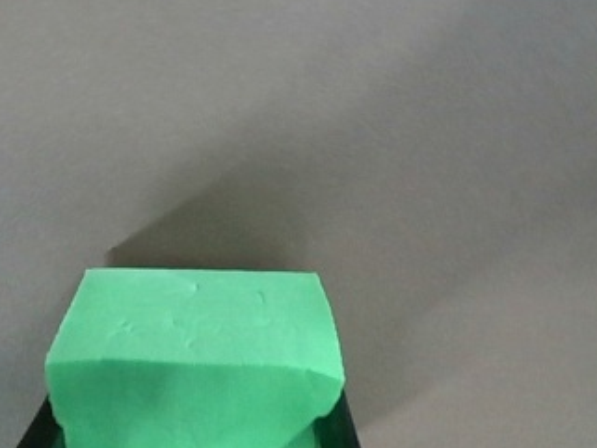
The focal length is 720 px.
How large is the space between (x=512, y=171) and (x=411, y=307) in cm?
4.7

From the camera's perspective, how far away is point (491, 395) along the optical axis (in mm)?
220

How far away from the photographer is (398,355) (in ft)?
0.703

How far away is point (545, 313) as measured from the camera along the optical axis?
0.705ft

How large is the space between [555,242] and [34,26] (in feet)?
0.510

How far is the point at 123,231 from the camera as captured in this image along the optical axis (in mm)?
198

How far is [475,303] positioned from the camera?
212 millimetres

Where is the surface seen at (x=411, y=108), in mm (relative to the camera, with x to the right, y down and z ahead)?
(31, -32, 197)

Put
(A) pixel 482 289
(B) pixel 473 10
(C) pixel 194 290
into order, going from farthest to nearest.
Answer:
1. (A) pixel 482 289
2. (B) pixel 473 10
3. (C) pixel 194 290

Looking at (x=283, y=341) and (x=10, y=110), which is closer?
(x=283, y=341)

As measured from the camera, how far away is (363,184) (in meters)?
0.201

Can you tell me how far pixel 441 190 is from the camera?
20.3 centimetres

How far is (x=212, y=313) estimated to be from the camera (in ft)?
0.524

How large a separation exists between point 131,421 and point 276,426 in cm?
2.8

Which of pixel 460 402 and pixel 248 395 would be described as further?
pixel 460 402

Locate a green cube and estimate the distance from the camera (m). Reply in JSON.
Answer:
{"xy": [188, 437], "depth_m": 0.140}

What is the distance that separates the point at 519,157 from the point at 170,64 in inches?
3.91

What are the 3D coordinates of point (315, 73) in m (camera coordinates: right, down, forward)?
(0.004, -0.041, 0.192)
